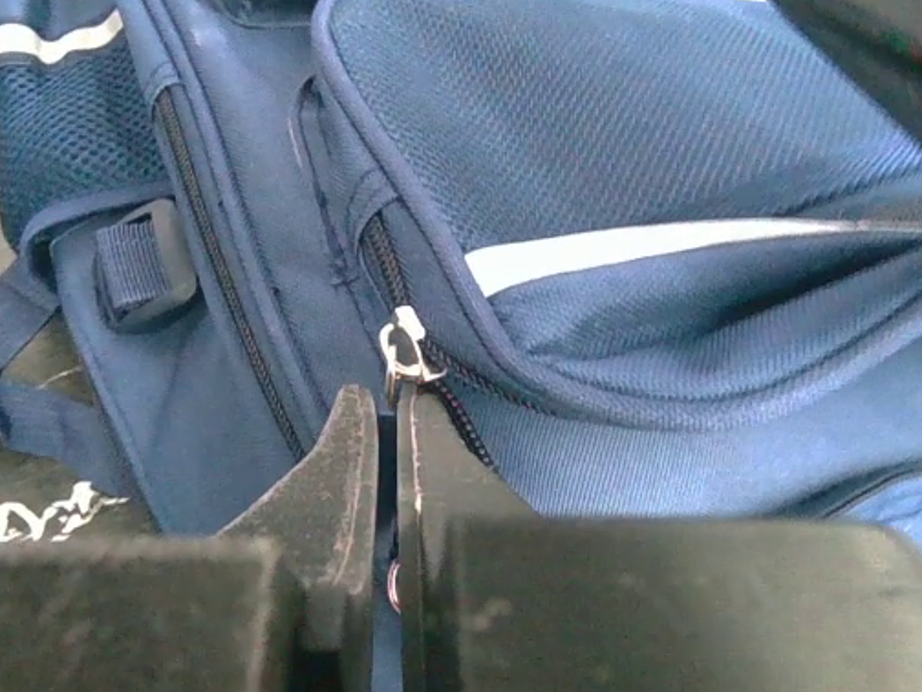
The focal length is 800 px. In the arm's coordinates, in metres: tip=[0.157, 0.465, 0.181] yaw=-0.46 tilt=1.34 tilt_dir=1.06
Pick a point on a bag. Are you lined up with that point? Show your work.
Bag: at (339, 118)
Where the gripper would land if it went straight down: (272, 538)
Offset right in the picture ≈ -0.007 m (as if seen from straight overhead; perspective puts the point's pixel right of the landing spot)
Offset up in the picture ≈ 0.058 m
Picture right, in the arm's axes = (cos(yaw), sin(yaw)) = (cos(-0.46), sin(-0.46)) = (0.896, -0.444)
Picture up, in the arm's axes = (-sin(yaw), cos(yaw)) = (0.444, 0.896)
Move = offset right × picture right + offset up × picture up = -0.007 × (0.896, -0.444) + 0.058 × (0.444, 0.896) = (0.019, 0.055) m
Goal = tip + move = (0.157, 0.465) + (0.019, 0.055) = (0.176, 0.520) m
Length of the move = √(0.019² + 0.055²) = 0.058 m
Lined up (within 0.02 m)? 0.058 ≥ 0.02, so no
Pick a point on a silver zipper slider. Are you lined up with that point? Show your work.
Silver zipper slider: at (403, 332)
Where the gripper would land if it went straight down: (272, 538)
Offset right in the picture ≈ 0.008 m
Offset up in the picture ≈ 0.012 m
Picture right, in the arm's axes = (cos(yaw), sin(yaw)) = (cos(-0.46), sin(-0.46)) = (0.896, -0.444)
Picture up, in the arm's axes = (-sin(yaw), cos(yaw)) = (0.444, 0.896)
Move = offset right × picture right + offset up × picture up = 0.008 × (0.896, -0.444) + 0.012 × (0.444, 0.896) = (0.012, 0.007) m
Goal = tip + move = (0.157, 0.465) + (0.012, 0.007) = (0.169, 0.472) m
Length of the move = √(0.012² + 0.007²) = 0.014 m
Lined up (within 0.02 m)? 0.014 < 0.02, so yes
